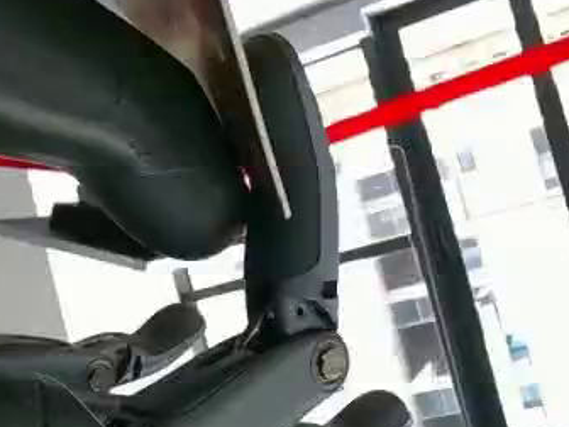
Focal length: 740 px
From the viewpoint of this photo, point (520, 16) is 11.8 feet away.
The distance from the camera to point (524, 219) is 11.2 feet.
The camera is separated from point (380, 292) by 12.5 feet.
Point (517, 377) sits 11.2 feet from the camera.
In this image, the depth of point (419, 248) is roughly 11.8 feet.
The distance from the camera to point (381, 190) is 12.6 feet.
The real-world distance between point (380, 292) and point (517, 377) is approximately 2.6 feet.
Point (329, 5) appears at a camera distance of 11.6 feet.
